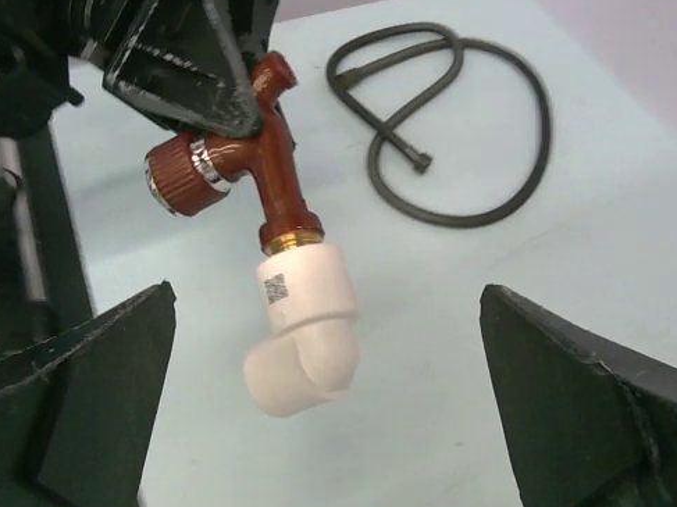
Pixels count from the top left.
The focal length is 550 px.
Is the separation between the point at (x=588, y=346) and the camera under 21 centimetres? Answer yes or no. yes
Find which of the point at (x=410, y=436) and the point at (x=75, y=366) lies farther from the camera. the point at (x=410, y=436)
Which is farther out, the point at (x=4, y=29) or the point at (x=483, y=36)? the point at (x=483, y=36)
depth of the point at (x=200, y=6)
(Unit: cm) Round it. Don't use digits. twenty-six centimetres
How far into the scene is the point at (x=538, y=125), counting from the camera (cm)? Round it. Don't use digits. sixty-six centimetres
If you measured straight from the point at (x=538, y=125) to the point at (x=483, y=36) with a ruler, what would you get (cm)? Round it. Don't use digits. eighteen centimetres
